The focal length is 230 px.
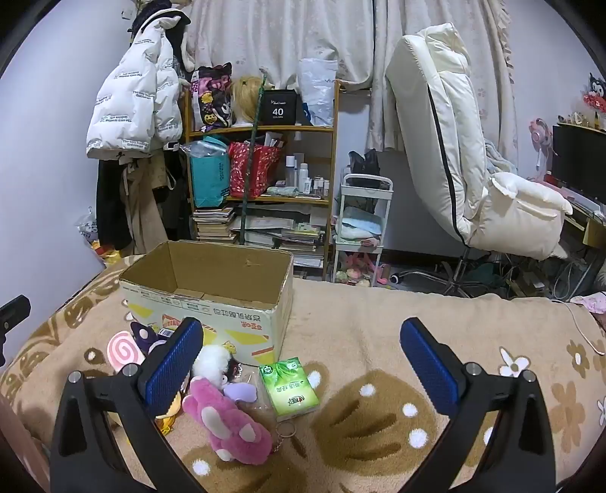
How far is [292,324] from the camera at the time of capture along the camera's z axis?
1.240 feet

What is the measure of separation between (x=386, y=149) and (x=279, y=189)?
1.781ft

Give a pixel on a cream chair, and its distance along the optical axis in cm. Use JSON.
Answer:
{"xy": [466, 152], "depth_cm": 49.5}

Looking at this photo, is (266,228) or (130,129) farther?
(266,228)

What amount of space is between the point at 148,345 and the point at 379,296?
420mm

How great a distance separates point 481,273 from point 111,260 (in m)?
2.08

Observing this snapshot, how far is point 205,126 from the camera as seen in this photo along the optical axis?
2.925 ft

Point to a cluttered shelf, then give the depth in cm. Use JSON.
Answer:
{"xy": [261, 163], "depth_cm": 95.9}

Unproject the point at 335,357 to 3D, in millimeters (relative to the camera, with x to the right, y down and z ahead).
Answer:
(50, 156, 319)

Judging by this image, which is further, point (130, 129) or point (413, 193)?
point (413, 193)

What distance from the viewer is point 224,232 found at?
1096 mm

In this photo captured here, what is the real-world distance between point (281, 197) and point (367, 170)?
16.11 inches

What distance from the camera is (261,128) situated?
88.2cm

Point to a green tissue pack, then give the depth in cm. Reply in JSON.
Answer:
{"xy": [290, 387], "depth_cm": 24.2}

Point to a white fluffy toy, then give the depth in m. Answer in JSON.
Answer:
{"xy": [212, 360], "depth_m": 0.246}

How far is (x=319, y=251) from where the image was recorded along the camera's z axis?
1.16 metres

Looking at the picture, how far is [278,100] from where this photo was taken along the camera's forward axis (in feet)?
2.75

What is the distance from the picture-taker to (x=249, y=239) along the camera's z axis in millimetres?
1130

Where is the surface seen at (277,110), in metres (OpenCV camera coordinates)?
(-0.103, -0.595, 0.859)

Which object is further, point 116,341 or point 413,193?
point 413,193

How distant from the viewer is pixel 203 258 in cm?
39.6

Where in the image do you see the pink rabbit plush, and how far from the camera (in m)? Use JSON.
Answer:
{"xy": [227, 421], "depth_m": 0.178}
